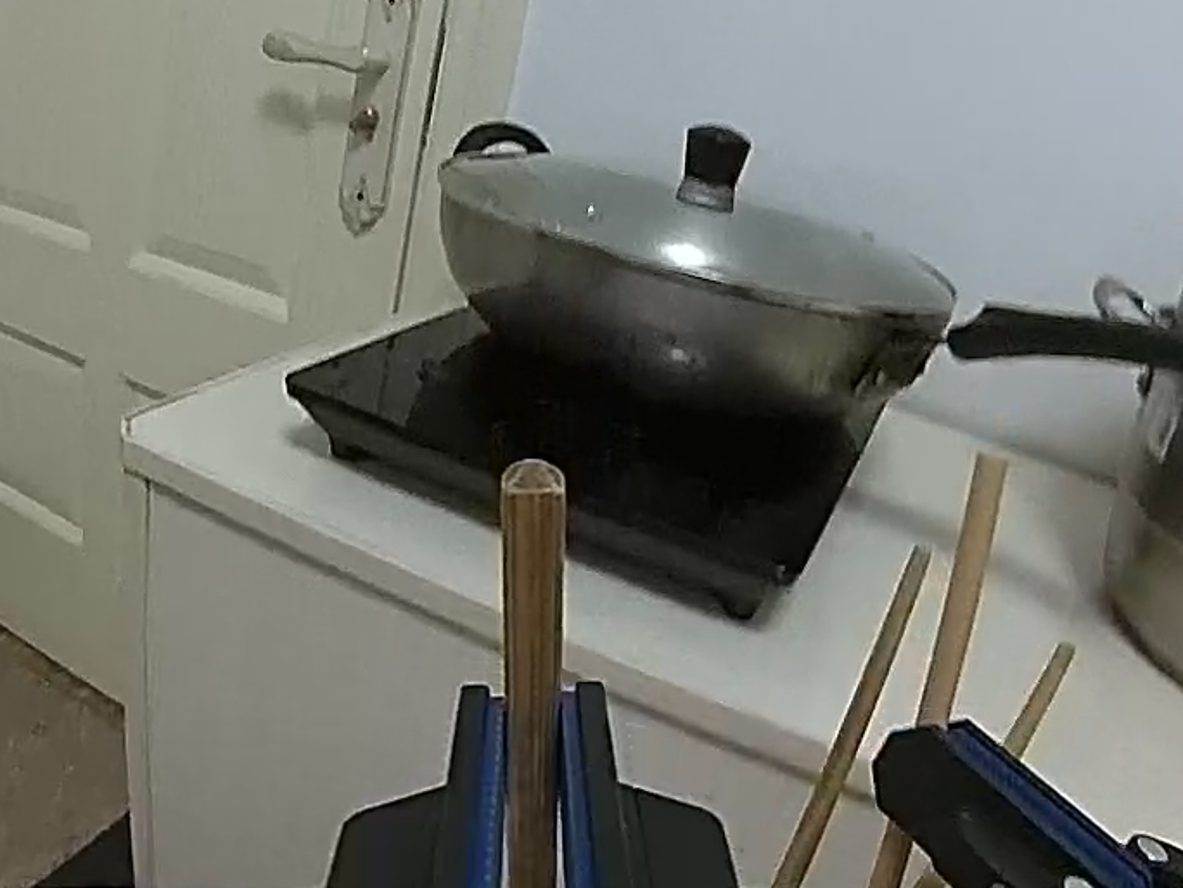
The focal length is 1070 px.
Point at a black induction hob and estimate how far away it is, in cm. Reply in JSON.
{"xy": [709, 509], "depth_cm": 51.0}
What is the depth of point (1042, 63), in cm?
71.5
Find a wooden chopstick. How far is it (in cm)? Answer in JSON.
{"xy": [537, 501], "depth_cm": 10.3}
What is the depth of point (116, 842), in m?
1.195
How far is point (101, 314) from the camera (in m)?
1.225
